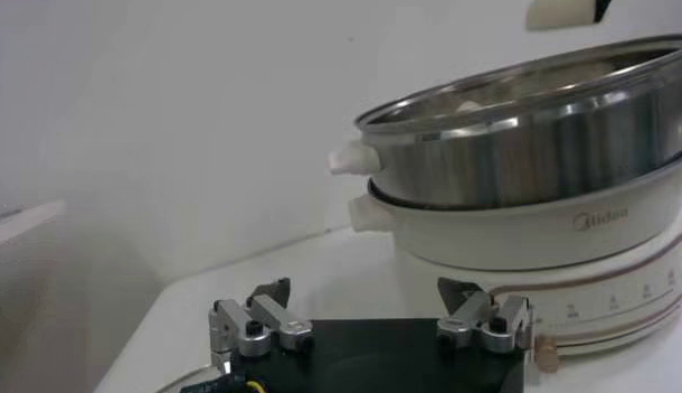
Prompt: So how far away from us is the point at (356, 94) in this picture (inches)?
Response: about 25.6in

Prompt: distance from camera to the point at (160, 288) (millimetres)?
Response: about 701mm

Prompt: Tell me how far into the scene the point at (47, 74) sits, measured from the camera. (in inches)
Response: about 22.9in

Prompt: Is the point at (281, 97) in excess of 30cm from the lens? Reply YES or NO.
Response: YES

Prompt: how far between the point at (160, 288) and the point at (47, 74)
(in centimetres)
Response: about 40.4cm

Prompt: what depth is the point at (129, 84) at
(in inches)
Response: about 23.6in

